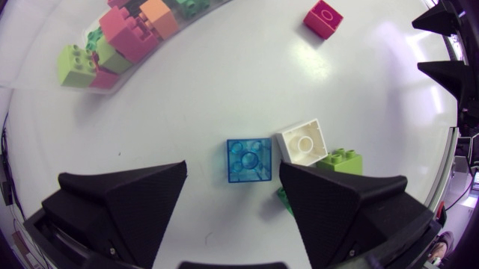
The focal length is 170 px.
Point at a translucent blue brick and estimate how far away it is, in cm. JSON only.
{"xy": [248, 150], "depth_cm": 12.1}
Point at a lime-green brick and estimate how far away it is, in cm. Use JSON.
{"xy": [112, 60], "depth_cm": 10.5}
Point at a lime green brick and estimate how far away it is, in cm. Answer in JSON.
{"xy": [343, 161], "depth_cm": 11.0}
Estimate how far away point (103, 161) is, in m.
0.139
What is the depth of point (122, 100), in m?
0.142
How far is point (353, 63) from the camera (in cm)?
14.5
